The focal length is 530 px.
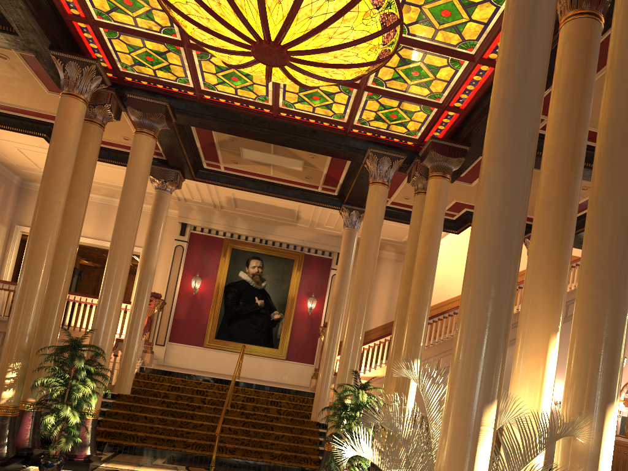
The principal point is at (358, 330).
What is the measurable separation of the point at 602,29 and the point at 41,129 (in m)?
10.8

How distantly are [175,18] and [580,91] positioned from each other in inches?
194

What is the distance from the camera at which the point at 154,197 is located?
11.6 m

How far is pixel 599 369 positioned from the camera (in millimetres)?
3464

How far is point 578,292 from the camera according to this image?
3690 mm

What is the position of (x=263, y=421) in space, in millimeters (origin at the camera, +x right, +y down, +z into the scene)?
(-1992, 1974, 11628)

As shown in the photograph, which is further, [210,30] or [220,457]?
[220,457]

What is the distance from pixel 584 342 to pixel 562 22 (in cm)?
302

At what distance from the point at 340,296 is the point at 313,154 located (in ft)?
10.5

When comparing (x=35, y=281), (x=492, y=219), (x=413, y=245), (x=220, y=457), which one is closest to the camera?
(x=492, y=219)

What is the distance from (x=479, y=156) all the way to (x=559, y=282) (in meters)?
5.05

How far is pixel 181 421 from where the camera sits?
10.8 m

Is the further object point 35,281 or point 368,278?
point 368,278

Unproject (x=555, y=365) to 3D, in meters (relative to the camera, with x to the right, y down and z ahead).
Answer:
(1.63, 0.29, 4.35)

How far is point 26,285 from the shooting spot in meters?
7.35

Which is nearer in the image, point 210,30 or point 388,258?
point 210,30

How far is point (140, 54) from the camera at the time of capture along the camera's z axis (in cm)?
782

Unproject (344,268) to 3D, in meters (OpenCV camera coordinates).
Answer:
(-0.29, -1.42, 12.19)

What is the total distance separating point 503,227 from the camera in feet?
11.2

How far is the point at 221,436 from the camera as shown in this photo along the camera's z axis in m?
10.6

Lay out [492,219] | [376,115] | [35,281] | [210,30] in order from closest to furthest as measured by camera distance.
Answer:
[492,219] < [210,30] < [35,281] < [376,115]

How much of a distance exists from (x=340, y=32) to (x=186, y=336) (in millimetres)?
11989

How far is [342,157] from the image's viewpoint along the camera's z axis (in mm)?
9659
